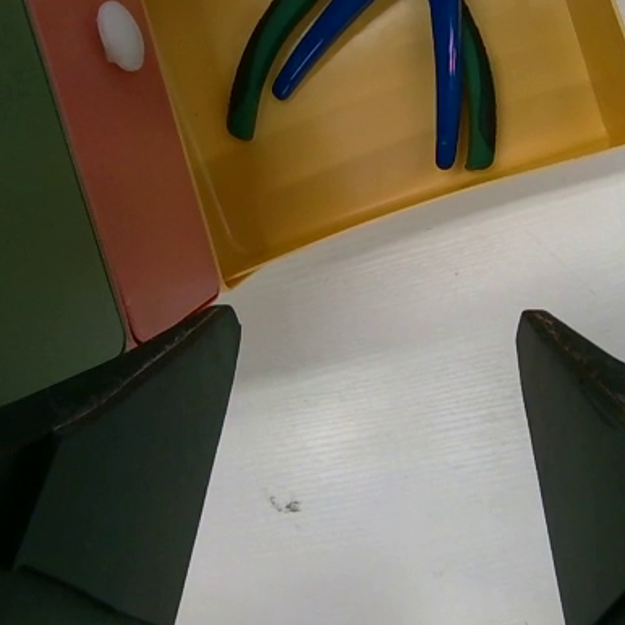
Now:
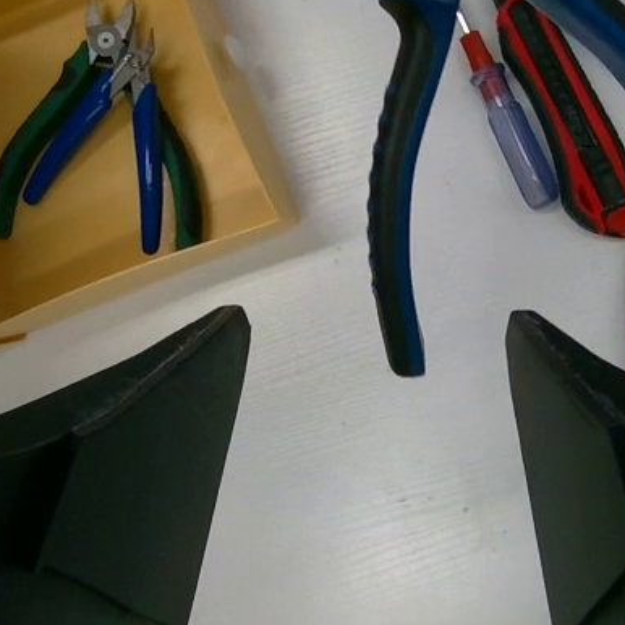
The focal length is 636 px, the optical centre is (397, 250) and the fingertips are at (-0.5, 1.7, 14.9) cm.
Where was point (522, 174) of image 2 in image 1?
out of view
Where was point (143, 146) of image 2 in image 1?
[444, 32]
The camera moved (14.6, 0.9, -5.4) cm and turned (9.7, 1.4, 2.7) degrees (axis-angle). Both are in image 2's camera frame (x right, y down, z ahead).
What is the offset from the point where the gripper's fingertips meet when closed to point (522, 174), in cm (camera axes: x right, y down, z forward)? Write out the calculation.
In image 1: out of view, so can't triangulate
Estimated depth ≈ 33.9 cm
Right of the camera = (x − centre x) × depth ÷ focal length = (522 − 397) × 33.9 ÷ 636 = 6.7 cm
Down from the camera = (y − centre y) × depth ÷ focal length = (174 − 250) × 33.9 ÷ 636 = -4.1 cm
Offset = (right, down, depth) − fingertips = (6.7, -4.1, 33.9) − (-0.5, 1.7, 14.9) = (7.2, -5.8, 19.0) cm
Would closing now pinch that exact spot? no
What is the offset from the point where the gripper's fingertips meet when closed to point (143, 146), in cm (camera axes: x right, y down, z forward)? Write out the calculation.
In image 1: (444, 32)
Lens distortion: small
Without the rotation = (444, 32) rotated by (-9.7, -1.4, -2.7) degrees = (419, 145)
Disparity in x = 419 − 143 = 276 px
Pixels from centre = 419 − 397 = 22 px
Depth = (focal length × move right − pixels from centre × move ahead) ÷ disparity = (636 × 14.6 − 22 × (-5.4)) ÷ 276 = (9285.6 − (-118.8)) ÷ 276 = 9404.4 ÷ 276 = 34.1 cm
Right of the camera ≈ -13.8 cm
Down from the camera ≈ -5.6 cm
Offset = (right, down, depth) − fingertips = (-13.8, -5.6, 34.1) − (-0.5, 1.7, 14.9) = (-13.3, -7.3, 19.2) cm
Would closing now pinch that exact spot? no
